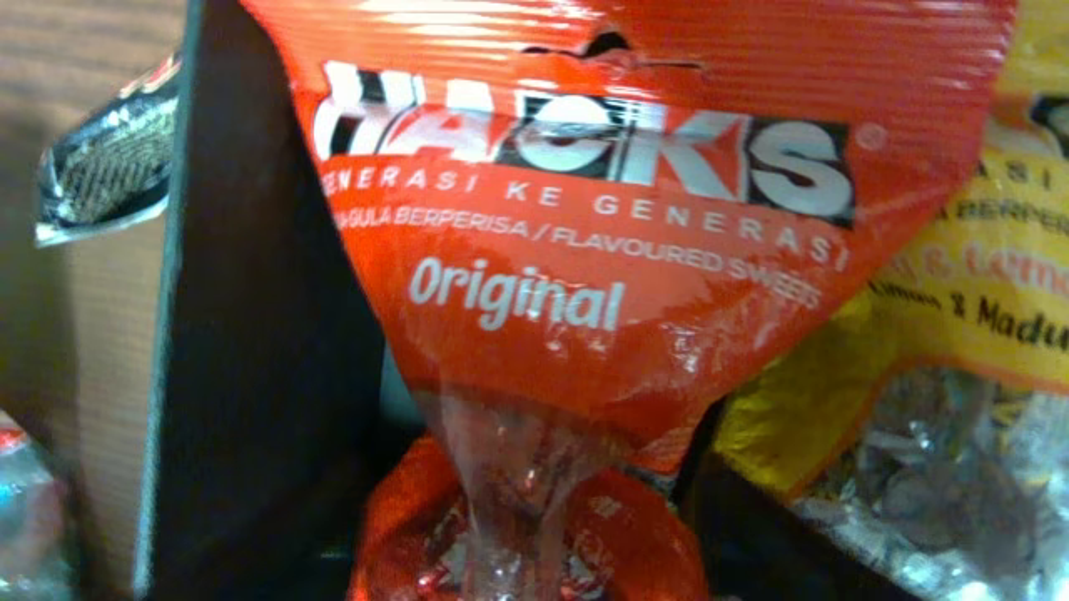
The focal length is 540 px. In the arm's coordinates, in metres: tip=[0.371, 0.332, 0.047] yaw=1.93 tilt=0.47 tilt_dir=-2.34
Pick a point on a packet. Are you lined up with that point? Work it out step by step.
Packet: pixel (632, 176)
Where the gripper would land: (528, 496)
Gap right in the picture ≈ 0.018 m
Gap up in the picture ≈ 0.053 m
Picture right, in the arm's axes = (cos(yaw), sin(yaw)) = (cos(1.93), sin(1.93)) = (-0.352, 0.936)
Picture up, in the arm's axes = (-sin(yaw), cos(yaw)) = (-0.936, -0.352)
Move = gap right * picture right + gap up * picture up = 0.018 * (-0.352, 0.936) + 0.053 * (-0.936, -0.352) = (-0.056, -0.002) m
Goal = tip + move = (0.371, 0.332) + (-0.056, -0.002) = (0.315, 0.330) m
Distance to move = sqrt((-0.056)^2 + (-0.002)^2) = 0.056 m
Lined up (within 0.02 m)? 0.056 >= 0.02, so no
